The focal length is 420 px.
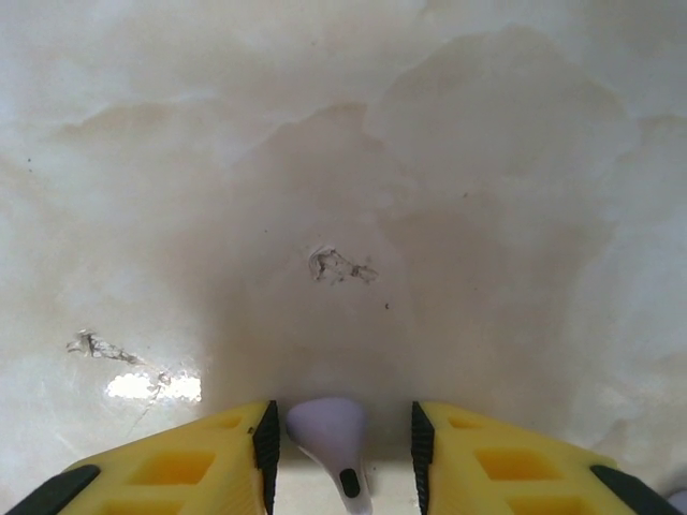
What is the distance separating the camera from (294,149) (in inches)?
3.15

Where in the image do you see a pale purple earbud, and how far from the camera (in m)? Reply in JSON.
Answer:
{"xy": [327, 428], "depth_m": 0.088}

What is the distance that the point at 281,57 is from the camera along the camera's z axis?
7.6 cm

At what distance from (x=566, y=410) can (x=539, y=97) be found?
0.07 m

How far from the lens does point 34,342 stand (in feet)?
0.29

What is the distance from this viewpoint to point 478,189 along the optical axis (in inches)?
3.20

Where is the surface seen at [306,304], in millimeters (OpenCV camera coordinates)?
(-8, 9, 87)

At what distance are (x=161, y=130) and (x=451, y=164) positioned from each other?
0.06 meters

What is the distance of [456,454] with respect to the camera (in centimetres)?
6.7

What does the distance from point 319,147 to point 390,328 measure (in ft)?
0.13

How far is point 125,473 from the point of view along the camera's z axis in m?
0.06

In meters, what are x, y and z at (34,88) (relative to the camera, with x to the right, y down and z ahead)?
(-0.058, -0.032, 0.078)

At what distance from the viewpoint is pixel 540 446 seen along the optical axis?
2.71 inches

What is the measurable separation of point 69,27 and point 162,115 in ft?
0.07

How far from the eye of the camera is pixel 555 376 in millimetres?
90
